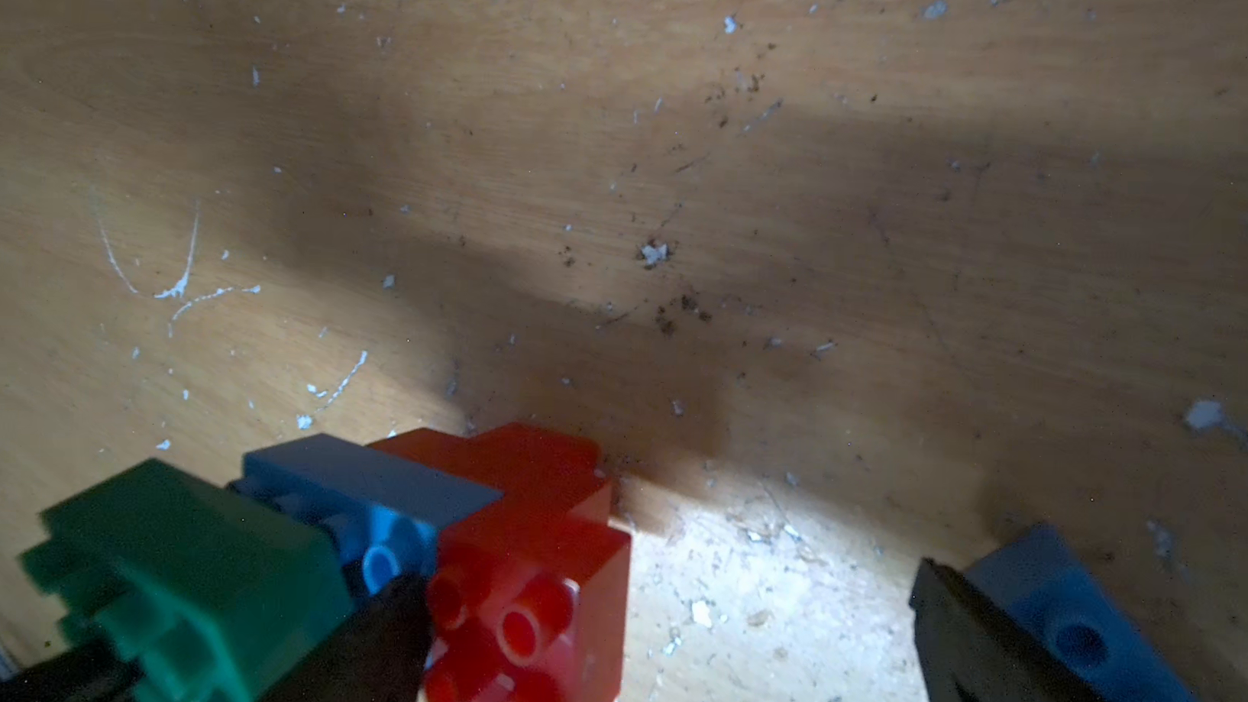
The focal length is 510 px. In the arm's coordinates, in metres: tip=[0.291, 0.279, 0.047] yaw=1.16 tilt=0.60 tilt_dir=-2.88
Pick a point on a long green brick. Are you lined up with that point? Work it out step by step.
Long green brick: at (185, 572)
Spot straight below the gripper: (720, 518)
Gap right in the picture ≈ -0.067 m
Gap up in the picture ≈ 0.010 m (as if seen from straight overhead; perspective puts the point's pixel below the landing spot)
Picture right, in the arm's axes = (cos(yaw), sin(yaw)) = (cos(1.16), sin(1.16)) = (0.399, 0.917)
Picture up, in the arm's axes = (-sin(yaw), cos(yaw)) = (-0.917, 0.399)
Move = gap right × picture right + gap up × picture up = -0.067 × (0.399, 0.917) + 0.010 × (-0.917, 0.399) = (-0.036, -0.057) m
Goal = tip + move = (0.291, 0.279) + (-0.036, -0.057) = (0.255, 0.222) m
Length of the move = √((-0.036)² + (-0.057)²) = 0.067 m
Lined up (within 0.02 m)? 0.067 ≥ 0.02, so no
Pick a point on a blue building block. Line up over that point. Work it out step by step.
Blue building block: at (379, 499)
Spot straight below the gripper: (720, 518)
Gap right in the picture ≈ -0.051 m
Gap up in the picture ≈ 0.016 m
Picture right, in the arm's axes = (cos(yaw), sin(yaw)) = (cos(1.16), sin(1.16)) = (0.399, 0.917)
Picture up, in the arm's axes = (-sin(yaw), cos(yaw)) = (-0.917, 0.399)
Move = gap right × picture right + gap up × picture up = -0.051 × (0.399, 0.917) + 0.016 × (-0.917, 0.399) = (-0.035, -0.040) m
Goal = tip + move = (0.291, 0.279) + (-0.035, -0.040) = (0.256, 0.239) m
Length of the move = √((-0.035)² + (-0.040)²) = 0.053 m
Lined up to begin with (within 0.02 m)? 0.053 ≥ 0.02, so no
